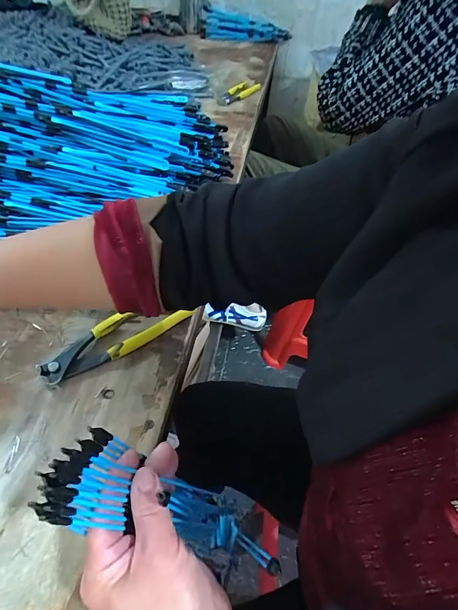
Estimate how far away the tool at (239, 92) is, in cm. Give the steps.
Edge pixels: (218, 103), (259, 83)
Real size across the line of sight ~ 10.7 cm
Apparent size = sqrt((259 - 218)**2 + (103 - 83)**2) = 46 px
Focal length ~ 350 px
Depth = focal length * real size / apparent size = 350 * 10.7 / 46 = 81.4 cm
